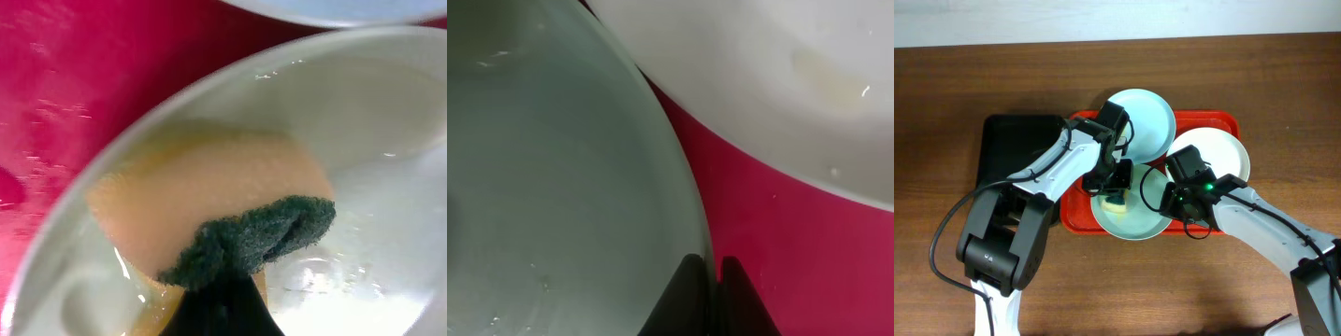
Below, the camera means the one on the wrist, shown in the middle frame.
**up or down in the cam view to aim at the white plate seen at 816,48
Answer in JSON.**
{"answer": "up"}

**distance left right from fingers to the white plate seen at 816,48, in mm? Answer in JSON. Count right as positive.**
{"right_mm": 24}

**In the direction the gripper is pointing, how far off is the white plate seen at 816,48, in mm? Answer in JSON.**
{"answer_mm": 21}

